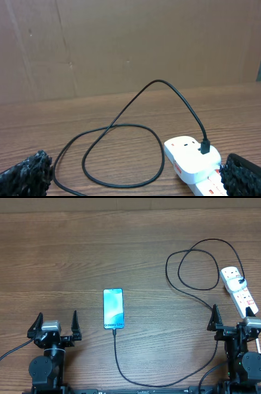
Is the strip @ (193, 160) on the gripper's right or left side?
Right
Estimate how much forward motion is left before the fingertips come level with the strip @ (193, 160). (in m)
0.129 meters
